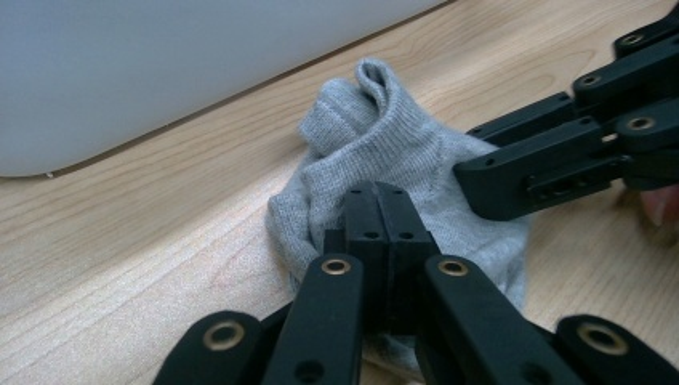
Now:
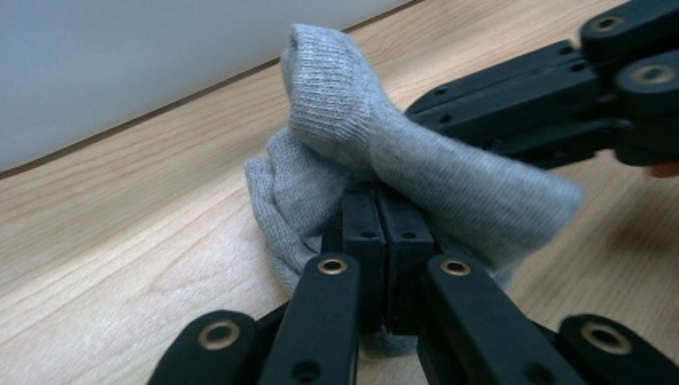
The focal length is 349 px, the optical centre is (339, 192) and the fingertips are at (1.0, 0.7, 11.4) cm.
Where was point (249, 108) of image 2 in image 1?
[291, 107]
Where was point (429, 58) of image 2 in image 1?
[461, 60]
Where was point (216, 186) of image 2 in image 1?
[266, 185]
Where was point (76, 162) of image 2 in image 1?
[127, 161]
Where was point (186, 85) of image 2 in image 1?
[232, 85]
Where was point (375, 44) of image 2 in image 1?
[408, 46]
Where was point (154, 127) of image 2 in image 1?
[201, 126]
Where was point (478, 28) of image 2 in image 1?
[505, 30]
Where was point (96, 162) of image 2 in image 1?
[147, 161]
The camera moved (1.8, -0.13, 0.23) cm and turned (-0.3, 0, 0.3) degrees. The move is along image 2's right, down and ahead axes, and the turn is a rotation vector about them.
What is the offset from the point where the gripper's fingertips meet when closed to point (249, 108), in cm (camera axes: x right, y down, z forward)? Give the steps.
Match in image 1: (291, 107)
Lens distortion: small
With the camera's turn undone = (291, 107) rotated by (0.3, 0, -0.3) degrees = (290, 105)
Shift in x = 290 - 249 = 41 px
Pixels from centre = 290 - 339 = -49 px
Depth = (focal length * move right - pixels from centre * move ahead) / shift = (349 * 1.8 - (-49) * 0.23) / 41 = (628.2 - (-11.27)) / 41 = 639.47 / 41 = 15.6 cm
Right of the camera = (x - centre x) * depth / focal length = (249 - 339) * 15.6 / 349 = -4.0 cm
Down from the camera = (y - centre y) * depth / focal length = (108 - 192) * 15.6 / 349 = -3.8 cm
From the fingertips = (right, down, depth) - fingertips = (-4.0, -3.8, 15.6) - (1.0, 0.7, 11.4) = (-5.0, -4.5, 4.2) cm
Between the fingers? no
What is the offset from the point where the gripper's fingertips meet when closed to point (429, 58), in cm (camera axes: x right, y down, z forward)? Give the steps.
Match in image 1: (461, 60)
Lens distortion: small
With the camera's turn undone = (461, 60) rotated by (0.3, 0, -0.3) degrees = (461, 57)
Shift in x = 461 - 429 = 32 px
Pixels from centre = 461 - 339 = 122 px
Depth = (focal length * move right - pixels from centre * move ahead) / shift = (349 * 1.8 - 122 * 0.23) / 32 = (628.2 - 28.06) / 32 = 600.14 / 32 = 18.8 cm
Right of the camera = (x - centre x) * depth / focal length = (429 - 339) * 18.8 / 349 = 4.8 cm
Down from the camera = (y - centre y) * depth / focal length = (58 - 192) * 18.8 / 349 = -7.2 cm
From the fingertips = (right, down, depth) - fingertips = (4.8, -7.2, 18.8) - (1.0, 0.7, 11.4) = (3.8, -7.9, 7.4) cm
Between the fingers? no
